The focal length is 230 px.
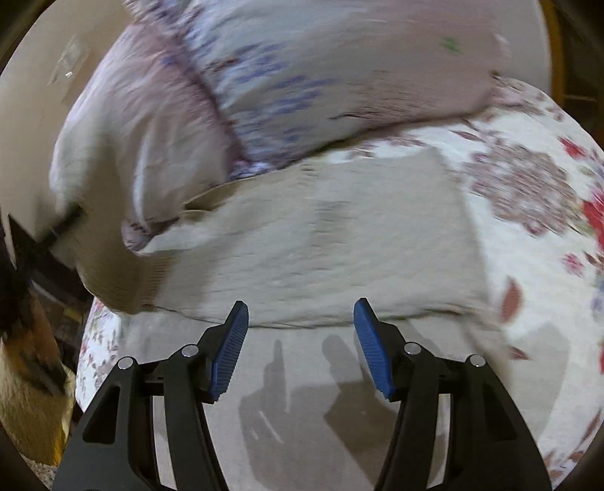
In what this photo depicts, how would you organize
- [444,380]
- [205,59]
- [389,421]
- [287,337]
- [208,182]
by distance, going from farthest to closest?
[208,182], [205,59], [287,337], [389,421], [444,380]

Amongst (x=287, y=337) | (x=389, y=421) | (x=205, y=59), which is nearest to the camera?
(x=389, y=421)

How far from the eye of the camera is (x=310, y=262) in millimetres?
189

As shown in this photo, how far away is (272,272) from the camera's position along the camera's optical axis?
201 mm

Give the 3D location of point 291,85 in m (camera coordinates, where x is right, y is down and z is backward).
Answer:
(-0.010, -0.188, -0.222)

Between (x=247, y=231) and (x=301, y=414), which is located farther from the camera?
(x=247, y=231)

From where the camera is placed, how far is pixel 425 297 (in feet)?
0.440

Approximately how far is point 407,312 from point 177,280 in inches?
10.10

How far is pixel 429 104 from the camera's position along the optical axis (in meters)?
0.208

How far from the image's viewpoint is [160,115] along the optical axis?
24.9cm

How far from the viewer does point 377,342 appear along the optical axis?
8.3 centimetres

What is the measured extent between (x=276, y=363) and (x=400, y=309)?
95 millimetres

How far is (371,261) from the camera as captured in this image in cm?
16.8

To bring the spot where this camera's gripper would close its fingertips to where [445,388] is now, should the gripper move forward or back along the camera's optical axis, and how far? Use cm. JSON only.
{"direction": "back", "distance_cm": 6.8}

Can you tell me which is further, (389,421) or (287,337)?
(287,337)

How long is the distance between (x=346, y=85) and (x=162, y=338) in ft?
1.178

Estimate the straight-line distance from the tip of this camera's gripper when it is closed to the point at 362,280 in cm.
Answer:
5.7

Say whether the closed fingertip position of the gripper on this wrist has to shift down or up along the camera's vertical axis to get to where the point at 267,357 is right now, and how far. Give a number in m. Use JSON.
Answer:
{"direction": "down", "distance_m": 0.046}

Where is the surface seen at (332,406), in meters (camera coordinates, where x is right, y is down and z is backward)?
(0.020, 0.100, -0.121)

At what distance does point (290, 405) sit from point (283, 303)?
0.079 meters

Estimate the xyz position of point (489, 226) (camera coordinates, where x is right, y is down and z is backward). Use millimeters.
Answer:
(143, -16, -133)

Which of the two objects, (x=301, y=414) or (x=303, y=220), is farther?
(x=303, y=220)

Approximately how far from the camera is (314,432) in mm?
115

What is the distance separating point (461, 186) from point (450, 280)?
9.1 centimetres

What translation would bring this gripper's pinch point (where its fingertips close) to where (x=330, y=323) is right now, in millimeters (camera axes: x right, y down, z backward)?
(20, 16, -26)

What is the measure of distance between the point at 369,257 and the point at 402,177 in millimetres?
90

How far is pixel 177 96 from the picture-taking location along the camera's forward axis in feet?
0.785
